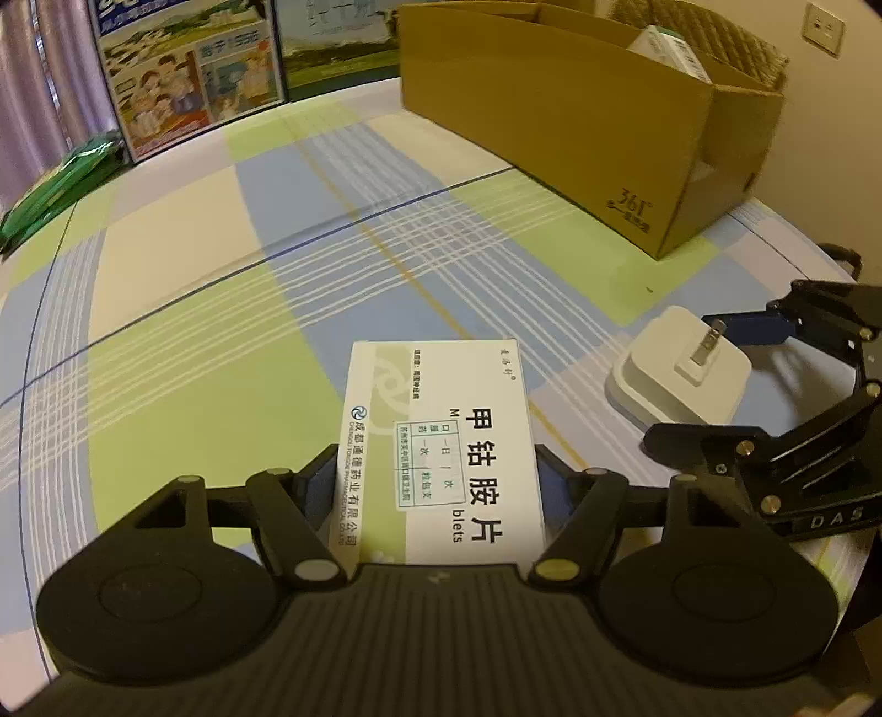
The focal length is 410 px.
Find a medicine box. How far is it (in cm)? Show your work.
Location: (441, 442)
Edge pixels: (338, 456), (534, 456)
Size in pixels = 534 - 338 = 196 px
Real size: about 6.7 cm
Distance = focal length * real size / size in pixels = 410 * 6.7 / 196 = 14.0 cm
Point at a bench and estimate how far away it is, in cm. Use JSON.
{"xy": [221, 309], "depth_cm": 22.4}
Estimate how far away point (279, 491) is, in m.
0.088
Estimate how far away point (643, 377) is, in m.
0.162
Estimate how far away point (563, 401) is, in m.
0.184
